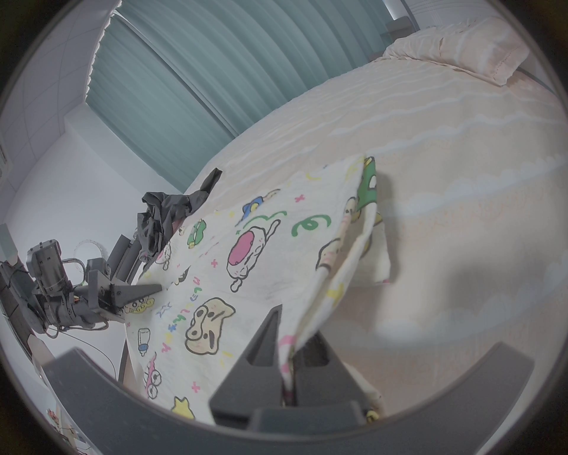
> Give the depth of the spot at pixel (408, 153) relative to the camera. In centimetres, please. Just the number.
10.6
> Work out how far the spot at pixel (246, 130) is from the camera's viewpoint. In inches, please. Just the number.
42.4
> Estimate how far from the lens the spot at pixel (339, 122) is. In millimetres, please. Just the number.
215
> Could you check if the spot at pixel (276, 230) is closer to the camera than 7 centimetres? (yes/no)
No.
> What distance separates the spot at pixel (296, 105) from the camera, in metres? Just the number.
0.575
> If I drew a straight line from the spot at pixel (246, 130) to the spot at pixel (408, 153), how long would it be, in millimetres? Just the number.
1268
